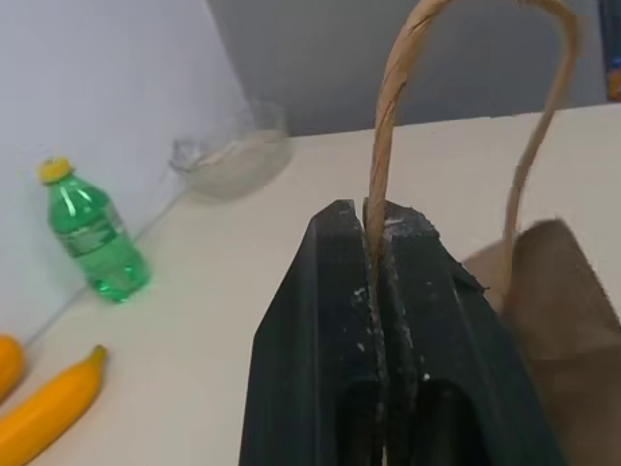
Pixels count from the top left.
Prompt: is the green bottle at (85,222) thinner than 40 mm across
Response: no

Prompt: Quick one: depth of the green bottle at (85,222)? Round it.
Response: 52 cm

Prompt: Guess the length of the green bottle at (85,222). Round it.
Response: 16 cm

